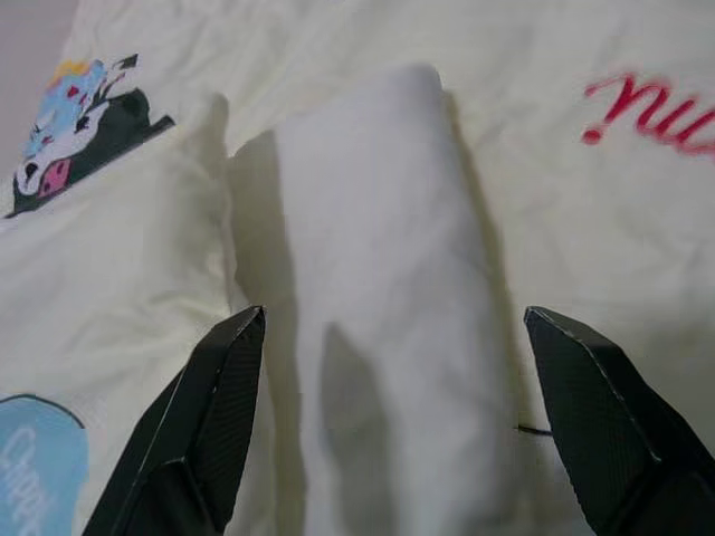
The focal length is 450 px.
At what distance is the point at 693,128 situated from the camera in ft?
0.59

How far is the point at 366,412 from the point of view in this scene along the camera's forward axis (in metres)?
0.13

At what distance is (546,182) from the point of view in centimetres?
19.9

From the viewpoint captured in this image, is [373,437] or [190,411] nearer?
[190,411]

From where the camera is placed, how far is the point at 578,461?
0.09 metres

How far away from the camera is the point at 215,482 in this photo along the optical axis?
0.07 metres

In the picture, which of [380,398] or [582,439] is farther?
[380,398]

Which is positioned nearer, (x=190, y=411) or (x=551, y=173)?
(x=190, y=411)

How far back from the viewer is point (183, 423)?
71mm

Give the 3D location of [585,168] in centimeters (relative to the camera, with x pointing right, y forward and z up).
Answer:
(9.8, 19.5, 4.2)

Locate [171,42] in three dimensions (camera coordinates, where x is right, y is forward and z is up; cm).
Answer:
(-16.3, 39.2, 19.4)

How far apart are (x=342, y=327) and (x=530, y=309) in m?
0.06

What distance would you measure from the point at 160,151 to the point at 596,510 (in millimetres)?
201

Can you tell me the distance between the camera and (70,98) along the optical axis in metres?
0.41

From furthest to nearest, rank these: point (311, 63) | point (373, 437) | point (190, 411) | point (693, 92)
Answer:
point (311, 63) > point (693, 92) > point (373, 437) > point (190, 411)

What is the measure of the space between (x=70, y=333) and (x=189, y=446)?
13.4 cm

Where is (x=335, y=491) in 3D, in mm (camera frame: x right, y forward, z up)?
(-6, 129, -65)

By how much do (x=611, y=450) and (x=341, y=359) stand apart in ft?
0.27

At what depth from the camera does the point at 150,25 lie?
0.43 metres

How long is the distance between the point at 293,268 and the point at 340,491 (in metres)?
0.08

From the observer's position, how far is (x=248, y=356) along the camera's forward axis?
9.8cm

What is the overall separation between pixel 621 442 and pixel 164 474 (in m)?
0.07

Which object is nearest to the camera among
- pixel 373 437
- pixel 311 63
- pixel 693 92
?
pixel 373 437
